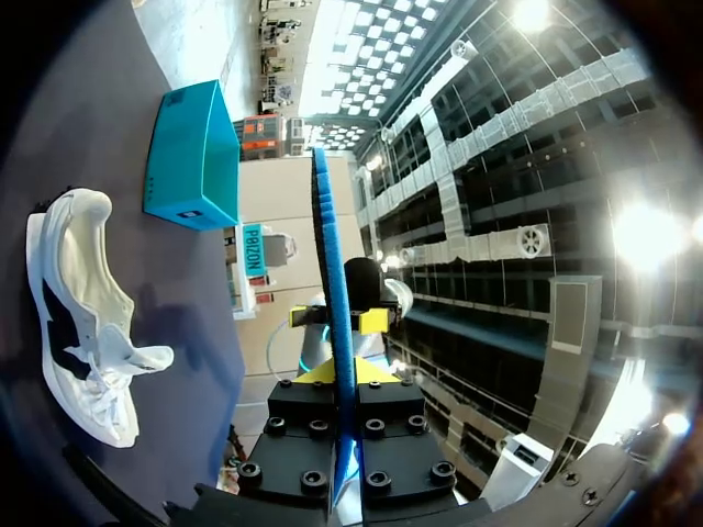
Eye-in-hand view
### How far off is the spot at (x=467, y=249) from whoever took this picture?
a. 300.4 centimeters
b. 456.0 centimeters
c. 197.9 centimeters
b. 456.0 centimeters

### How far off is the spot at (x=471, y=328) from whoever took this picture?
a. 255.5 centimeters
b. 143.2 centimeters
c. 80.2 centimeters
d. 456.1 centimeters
d. 456.1 centimeters

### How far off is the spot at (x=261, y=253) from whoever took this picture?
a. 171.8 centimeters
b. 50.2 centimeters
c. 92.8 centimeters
a. 171.8 centimeters

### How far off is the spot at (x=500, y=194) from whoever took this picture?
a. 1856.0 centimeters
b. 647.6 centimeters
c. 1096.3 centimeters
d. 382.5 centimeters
d. 382.5 centimeters

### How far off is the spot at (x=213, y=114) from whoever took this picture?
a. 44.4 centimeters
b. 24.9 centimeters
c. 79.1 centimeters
a. 44.4 centimeters

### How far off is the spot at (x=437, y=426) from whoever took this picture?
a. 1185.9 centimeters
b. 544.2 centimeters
b. 544.2 centimeters

